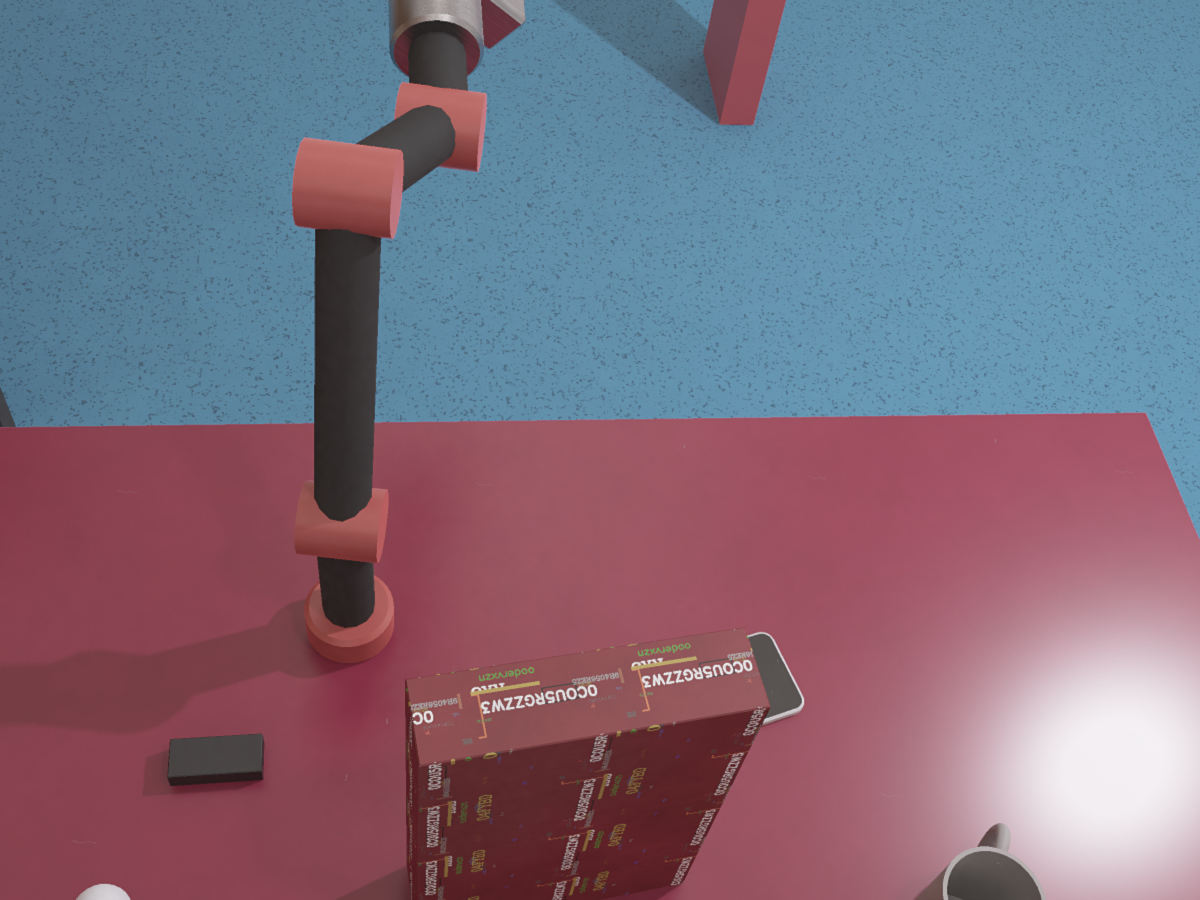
Guess how far the box near (575, 768) is from the lens. (in inches) Just the number.
Answer:
29.4
Where along the depth axis is the block near (216, 759), counting from the camera (inches)? Just the number.
Answer:
38.4
Camera-wise, the spot at (1135, 78) or the spot at (225, 738), which is closer?
Answer:
spot at (225, 738)
Please identify which of the mug near (986, 873) and the spot at (1081, 214) is nearest the camera.
Answer:
mug near (986, 873)
